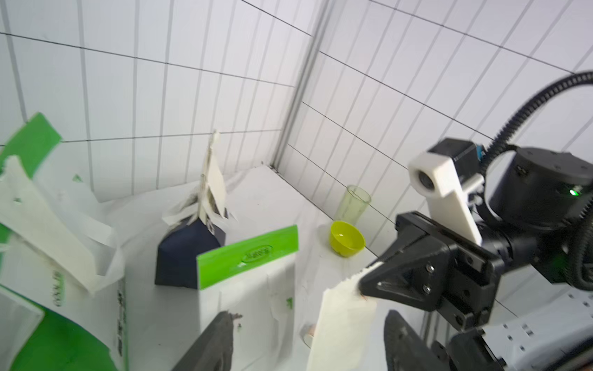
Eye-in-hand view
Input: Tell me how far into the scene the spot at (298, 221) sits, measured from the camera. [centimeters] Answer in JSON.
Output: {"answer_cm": 73.8}
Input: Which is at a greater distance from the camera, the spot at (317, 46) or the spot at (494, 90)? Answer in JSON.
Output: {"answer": "spot at (317, 46)"}
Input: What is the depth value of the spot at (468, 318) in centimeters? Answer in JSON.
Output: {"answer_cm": 19.3}
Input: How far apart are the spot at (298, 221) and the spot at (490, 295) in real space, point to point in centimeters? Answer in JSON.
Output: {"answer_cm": 57.0}
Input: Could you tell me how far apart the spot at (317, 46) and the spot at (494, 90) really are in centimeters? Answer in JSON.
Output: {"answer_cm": 52.1}
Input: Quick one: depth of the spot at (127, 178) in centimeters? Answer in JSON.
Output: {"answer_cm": 57.7}
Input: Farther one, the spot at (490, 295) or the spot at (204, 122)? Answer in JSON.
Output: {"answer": "spot at (204, 122)"}
